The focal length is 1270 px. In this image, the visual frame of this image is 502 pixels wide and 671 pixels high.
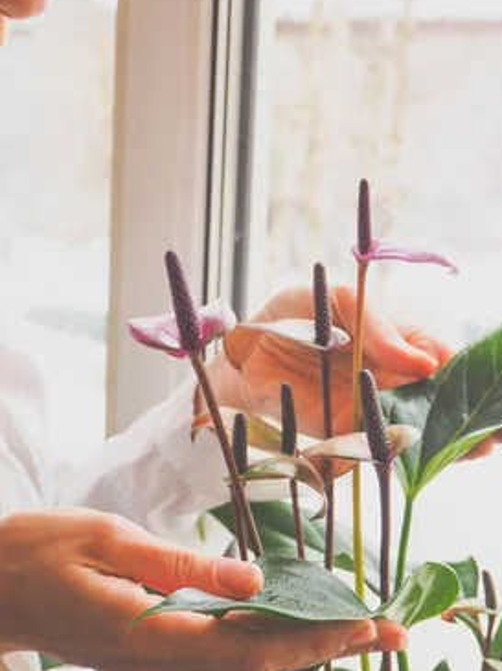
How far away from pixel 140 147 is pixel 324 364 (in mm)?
479

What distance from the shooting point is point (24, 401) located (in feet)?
2.93

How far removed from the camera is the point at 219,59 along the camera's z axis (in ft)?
3.17

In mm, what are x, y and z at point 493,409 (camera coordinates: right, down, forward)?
(111, 34, 585)

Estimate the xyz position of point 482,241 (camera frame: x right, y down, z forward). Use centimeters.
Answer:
(16, -6, 86)

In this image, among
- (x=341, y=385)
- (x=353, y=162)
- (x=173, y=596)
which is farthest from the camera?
(x=353, y=162)

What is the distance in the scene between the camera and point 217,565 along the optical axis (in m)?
0.50

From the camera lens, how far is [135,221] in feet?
3.35

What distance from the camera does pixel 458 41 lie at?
841mm

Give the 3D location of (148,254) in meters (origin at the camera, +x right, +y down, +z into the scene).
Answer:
(-0.08, -0.07, 1.02)

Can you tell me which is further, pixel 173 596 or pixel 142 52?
pixel 142 52

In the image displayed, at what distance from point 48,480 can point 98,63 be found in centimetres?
41

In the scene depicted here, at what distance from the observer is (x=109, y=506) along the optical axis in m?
0.86

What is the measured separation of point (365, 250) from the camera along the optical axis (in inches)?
21.5

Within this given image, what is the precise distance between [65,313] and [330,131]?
0.38 meters

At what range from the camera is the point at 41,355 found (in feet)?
4.07

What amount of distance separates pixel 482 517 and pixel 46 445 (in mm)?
308

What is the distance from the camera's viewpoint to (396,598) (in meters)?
0.49

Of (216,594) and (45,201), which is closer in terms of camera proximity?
(216,594)

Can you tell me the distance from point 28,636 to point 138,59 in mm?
550

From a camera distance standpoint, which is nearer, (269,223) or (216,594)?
(216,594)

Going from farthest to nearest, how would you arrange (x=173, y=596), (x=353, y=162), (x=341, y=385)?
(x=353, y=162), (x=341, y=385), (x=173, y=596)

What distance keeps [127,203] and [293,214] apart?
0.14 metres
